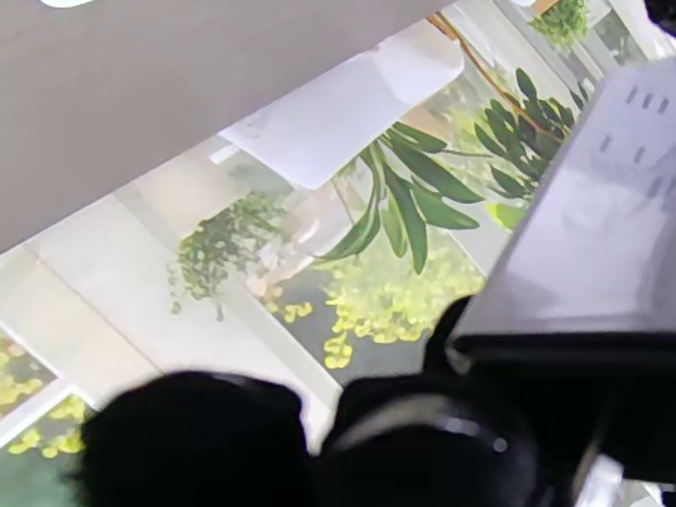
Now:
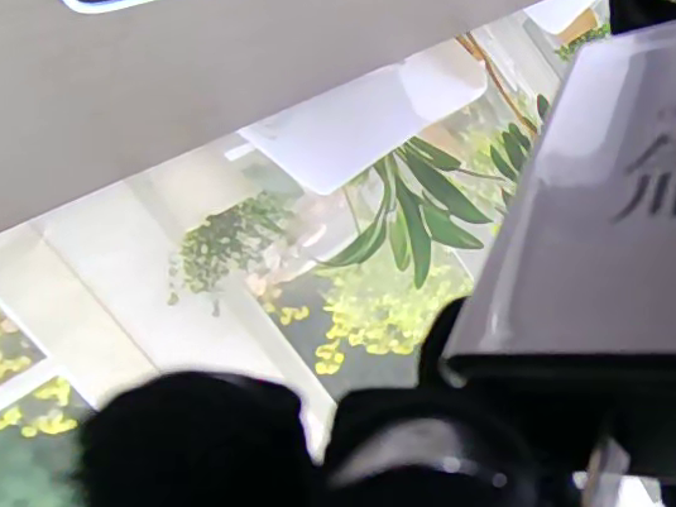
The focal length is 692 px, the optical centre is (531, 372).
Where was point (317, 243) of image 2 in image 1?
[312, 238]
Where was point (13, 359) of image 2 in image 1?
[24, 382]
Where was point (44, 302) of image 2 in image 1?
[49, 323]
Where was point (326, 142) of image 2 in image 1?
[310, 135]
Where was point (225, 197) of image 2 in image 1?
[215, 201]
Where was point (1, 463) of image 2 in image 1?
[26, 485]
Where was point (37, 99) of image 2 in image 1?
[15, 108]
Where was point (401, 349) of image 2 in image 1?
[408, 336]
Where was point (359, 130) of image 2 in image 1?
[341, 121]
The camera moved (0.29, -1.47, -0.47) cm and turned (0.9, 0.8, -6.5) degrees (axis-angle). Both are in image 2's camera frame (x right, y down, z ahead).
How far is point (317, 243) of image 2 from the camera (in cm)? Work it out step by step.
Match in image 1: (312, 238)
Lens distortion: small
Without the rotation = (312, 238) rotated by (-0.9, -0.8, 6.5) degrees = (318, 224)
Disparity in y = 224 - 243 = -19 px
Pixels from centre = 224 - 372 = -148 px
Depth = (focal length * move down - pixels from centre * move ahead) / disparity = (692 * (-1.47) - (-148) * (-0.47)) / (-19) = (-1017.24 - 69.56) / (-19) = -1086.8 / (-19) = 57.2 cm
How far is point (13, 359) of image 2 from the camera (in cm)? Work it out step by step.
Match in image 1: (24, 382)
Lens distortion: small
Without the rotation = (24, 382) rotated by (-0.9, -0.8, 6.5) degrees = (11, 334)
Disparity in y = 334 - 359 = -25 px
Pixels from centre = 334 - 372 = -38 px
Depth = (focal length * move down - pixels from centre * move ahead) / disparity = (692 * (-1.47) - (-38) * (-0.47)) / (-25) = (-1017.24 - 17.86) / (-25) = -1035.1 / (-25) = 41.4 cm
